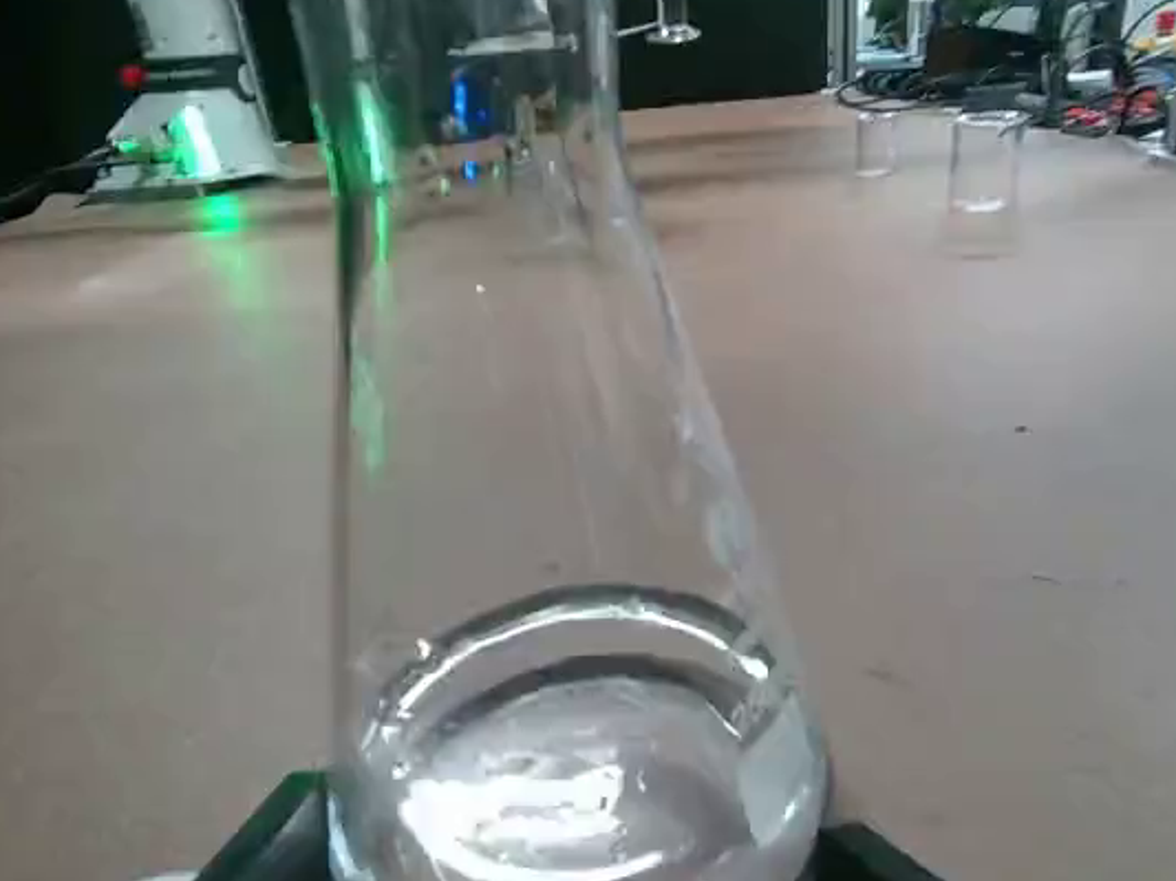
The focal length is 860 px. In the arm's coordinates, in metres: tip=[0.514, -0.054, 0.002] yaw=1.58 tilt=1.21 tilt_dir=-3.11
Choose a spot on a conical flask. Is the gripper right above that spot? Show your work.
Conical flask: at (568, 678)
Where the gripper would land: (600, 782)
Gap right in the picture ≈ -0.007 m
Gap up in the picture ≈ 0.019 m
Picture right, in the arm's axes = (cos(yaw), sin(yaw)) = (cos(1.58), sin(1.58)) = (-0.009, 1.000)
Picture up, in the arm's axes = (-sin(yaw), cos(yaw)) = (-1.000, -0.009)
Move = gap right × picture right + gap up × picture up = -0.007 × (-0.009, 1.000) + 0.019 × (-1.000, -0.009) = (-0.019, -0.007) m
New position = tip + move = (0.514, -0.054) + (-0.019, -0.007) = (0.495, -0.061) m
Distance to move = √((-0.019)² + (-0.007)²) = 0.02025 m
Lined up (within 0.02 m)? 0.02025 ≥ 0.02, so no
